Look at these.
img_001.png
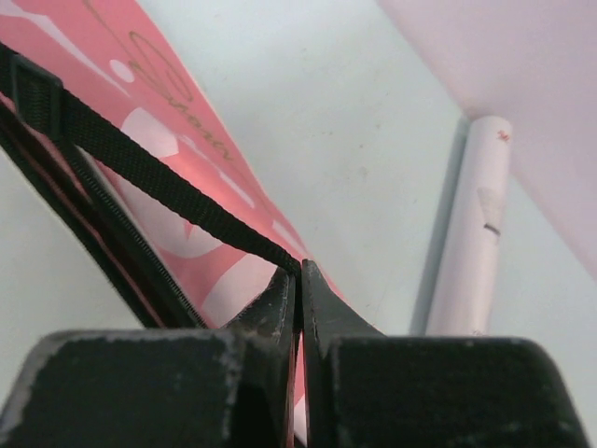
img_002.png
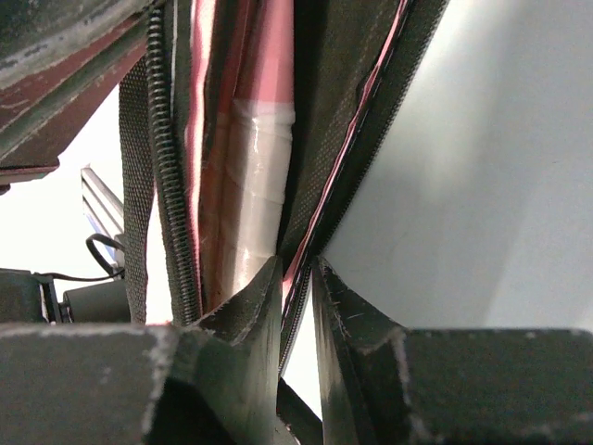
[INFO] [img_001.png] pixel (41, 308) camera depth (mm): 259
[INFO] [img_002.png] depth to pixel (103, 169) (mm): 445
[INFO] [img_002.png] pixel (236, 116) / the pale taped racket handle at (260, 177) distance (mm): 22
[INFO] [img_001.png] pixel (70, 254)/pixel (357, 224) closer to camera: pixel (70, 254)
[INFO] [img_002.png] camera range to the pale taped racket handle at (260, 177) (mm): 128
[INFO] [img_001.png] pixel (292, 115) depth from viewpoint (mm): 428
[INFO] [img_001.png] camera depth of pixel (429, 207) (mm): 499
